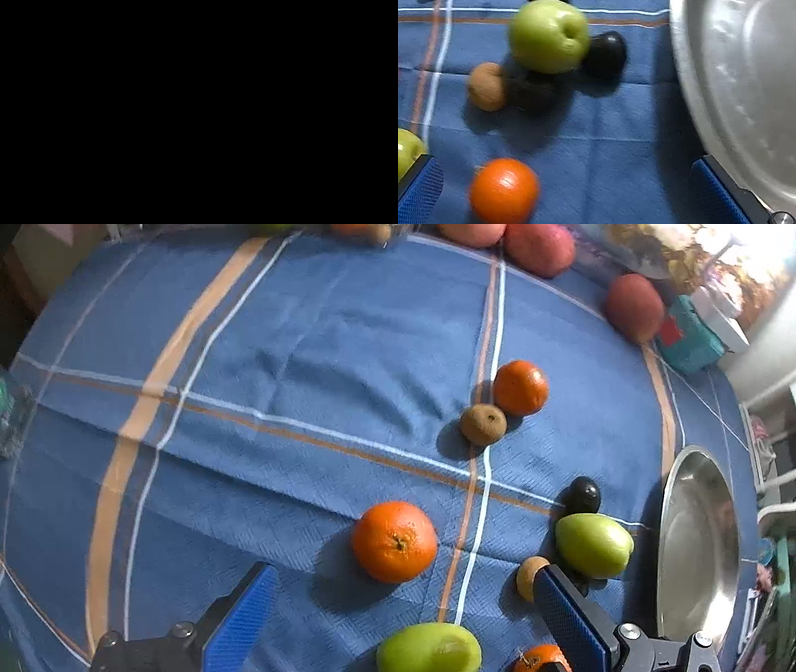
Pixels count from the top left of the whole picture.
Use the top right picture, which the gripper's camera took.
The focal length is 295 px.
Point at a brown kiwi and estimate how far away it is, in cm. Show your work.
Position in the image: (486, 85)
Opposite edges: (483, 62), (489, 112)
Apparent size = sqrt((489 - 483)^2 + (112 - 62)^2) = 50 px
True size: about 2.7 cm
Distance = focal length * true size / apparent size = 295 * 2.7 / 50 = 15.9 cm
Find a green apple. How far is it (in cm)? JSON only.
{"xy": [549, 35], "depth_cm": 12.8}
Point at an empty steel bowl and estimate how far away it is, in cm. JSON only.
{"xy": [791, 61], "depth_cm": 15.8}
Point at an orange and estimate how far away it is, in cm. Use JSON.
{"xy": [504, 193], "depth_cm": 12.3}
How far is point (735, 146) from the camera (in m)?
0.144
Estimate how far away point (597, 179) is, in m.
0.147
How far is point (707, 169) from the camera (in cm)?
9.4
